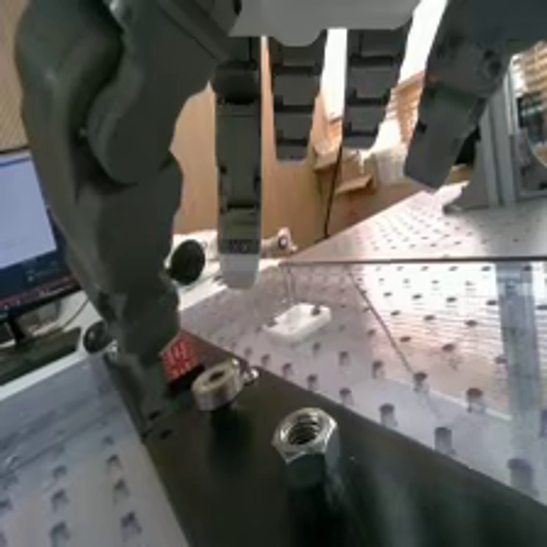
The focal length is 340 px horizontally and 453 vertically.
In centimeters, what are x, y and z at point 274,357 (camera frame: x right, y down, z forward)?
(-0.2, 4.3, 22.2)

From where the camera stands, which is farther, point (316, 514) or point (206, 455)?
point (206, 455)

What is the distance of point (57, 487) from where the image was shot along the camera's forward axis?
171 millimetres

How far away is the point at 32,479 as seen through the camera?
0.607 feet

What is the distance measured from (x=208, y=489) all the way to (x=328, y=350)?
10.3cm

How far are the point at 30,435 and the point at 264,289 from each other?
24.1 cm

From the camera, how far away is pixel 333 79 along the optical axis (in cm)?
356.1

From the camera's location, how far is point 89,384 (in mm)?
297

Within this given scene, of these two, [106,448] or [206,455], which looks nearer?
[206,455]

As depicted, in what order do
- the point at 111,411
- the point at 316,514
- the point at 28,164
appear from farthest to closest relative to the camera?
the point at 28,164 → the point at 111,411 → the point at 316,514

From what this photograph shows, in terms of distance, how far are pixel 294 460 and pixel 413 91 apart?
10.368 feet

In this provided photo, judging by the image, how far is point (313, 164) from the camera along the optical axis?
351.0cm

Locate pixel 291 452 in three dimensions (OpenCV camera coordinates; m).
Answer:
(0.004, 0.039, 0.097)

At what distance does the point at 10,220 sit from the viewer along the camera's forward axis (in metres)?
0.864

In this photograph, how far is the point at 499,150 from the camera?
38.7 cm

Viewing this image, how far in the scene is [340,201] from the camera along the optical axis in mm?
3381

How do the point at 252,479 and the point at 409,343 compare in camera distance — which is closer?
the point at 252,479

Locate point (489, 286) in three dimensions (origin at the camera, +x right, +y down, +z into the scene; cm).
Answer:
(13.6, 0.7, 21.3)

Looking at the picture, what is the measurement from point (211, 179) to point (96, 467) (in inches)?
109.66

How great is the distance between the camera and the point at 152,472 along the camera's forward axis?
15.7 cm

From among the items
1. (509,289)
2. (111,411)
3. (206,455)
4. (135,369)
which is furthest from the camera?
(135,369)

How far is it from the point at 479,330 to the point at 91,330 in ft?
2.334

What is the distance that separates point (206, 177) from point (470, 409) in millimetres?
2842
